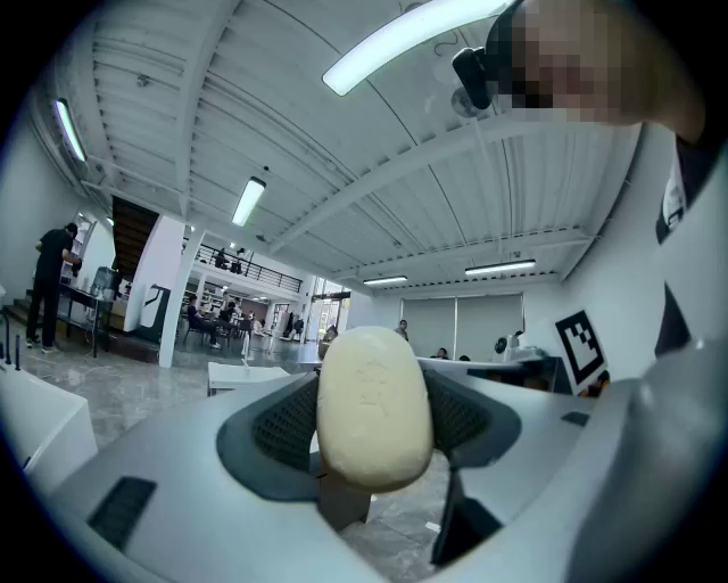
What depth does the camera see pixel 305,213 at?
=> 238 centimeters
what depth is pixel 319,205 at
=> 219 centimeters
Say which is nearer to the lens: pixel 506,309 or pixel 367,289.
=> Pixel 506,309
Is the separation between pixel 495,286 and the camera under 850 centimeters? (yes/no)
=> Yes
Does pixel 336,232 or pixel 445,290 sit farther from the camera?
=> Pixel 445,290
